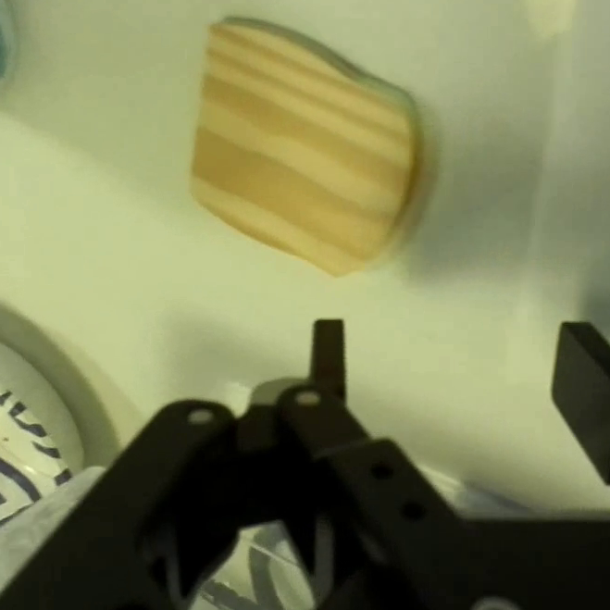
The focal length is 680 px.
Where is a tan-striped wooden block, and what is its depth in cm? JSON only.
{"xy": [301, 155], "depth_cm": 20.0}
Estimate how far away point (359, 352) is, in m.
0.234
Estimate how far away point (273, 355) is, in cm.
25.5
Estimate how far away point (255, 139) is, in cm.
20.5
